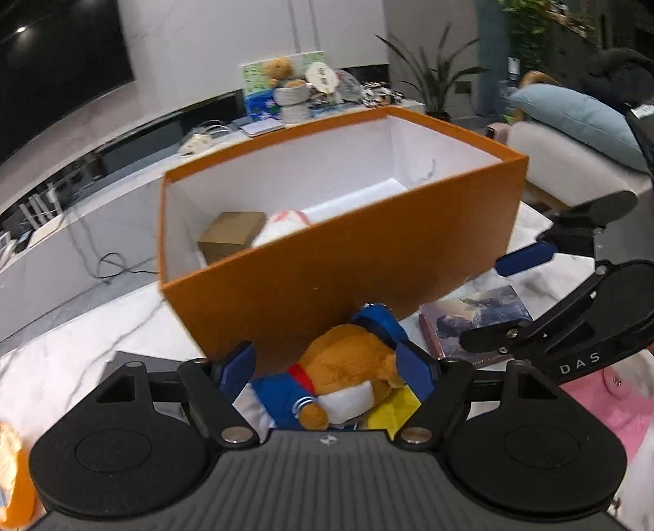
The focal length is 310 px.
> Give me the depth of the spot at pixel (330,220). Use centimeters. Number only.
16
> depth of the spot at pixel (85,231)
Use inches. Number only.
35
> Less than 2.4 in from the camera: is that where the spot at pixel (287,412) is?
no
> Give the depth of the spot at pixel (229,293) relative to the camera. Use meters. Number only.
0.15
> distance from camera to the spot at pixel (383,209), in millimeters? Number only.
165
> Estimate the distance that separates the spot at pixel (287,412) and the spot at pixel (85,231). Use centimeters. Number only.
121
